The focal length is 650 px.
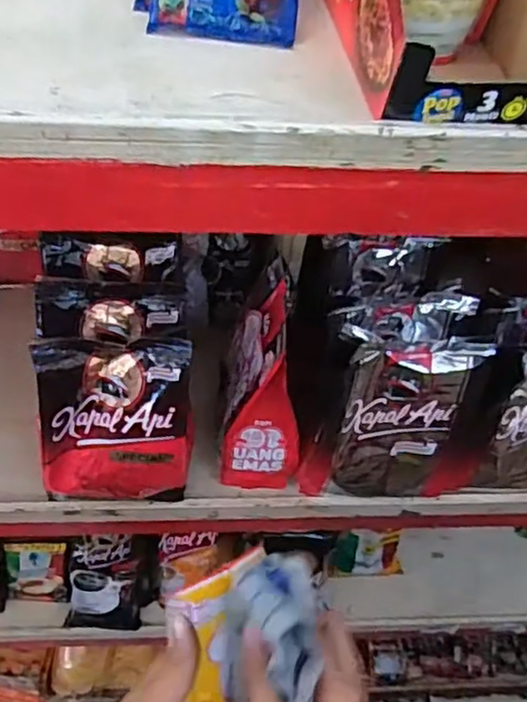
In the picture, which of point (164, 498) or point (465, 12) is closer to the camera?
point (465, 12)

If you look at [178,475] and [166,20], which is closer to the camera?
[166,20]

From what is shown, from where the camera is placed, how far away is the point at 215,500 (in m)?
0.627

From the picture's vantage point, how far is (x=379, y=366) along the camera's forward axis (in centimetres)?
56.7

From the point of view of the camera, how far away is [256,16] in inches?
15.83

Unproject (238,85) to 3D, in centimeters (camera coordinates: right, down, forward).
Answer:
(-1.5, -14.3, 36.8)

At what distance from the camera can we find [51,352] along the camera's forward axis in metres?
0.492

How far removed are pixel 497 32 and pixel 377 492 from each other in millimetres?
397

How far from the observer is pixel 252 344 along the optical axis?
59.1 cm

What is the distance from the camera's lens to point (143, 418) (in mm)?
531

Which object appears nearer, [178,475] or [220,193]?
[220,193]

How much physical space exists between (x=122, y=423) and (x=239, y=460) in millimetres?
131

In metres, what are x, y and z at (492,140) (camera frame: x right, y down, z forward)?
(0.114, -0.105, 0.356)

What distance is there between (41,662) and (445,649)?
80.1 centimetres

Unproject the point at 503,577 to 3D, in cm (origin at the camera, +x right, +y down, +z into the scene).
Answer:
(39.1, 37.5, 109.4)

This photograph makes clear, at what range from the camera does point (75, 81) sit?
35.4 centimetres

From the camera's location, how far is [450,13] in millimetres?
384

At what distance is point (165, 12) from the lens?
1.295 feet

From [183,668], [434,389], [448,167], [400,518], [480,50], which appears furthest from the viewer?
[400,518]

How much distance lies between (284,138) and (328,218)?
59 millimetres

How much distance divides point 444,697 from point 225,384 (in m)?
1.059

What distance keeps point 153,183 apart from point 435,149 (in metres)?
0.146

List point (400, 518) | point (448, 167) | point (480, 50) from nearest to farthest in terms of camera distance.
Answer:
1. point (448, 167)
2. point (480, 50)
3. point (400, 518)
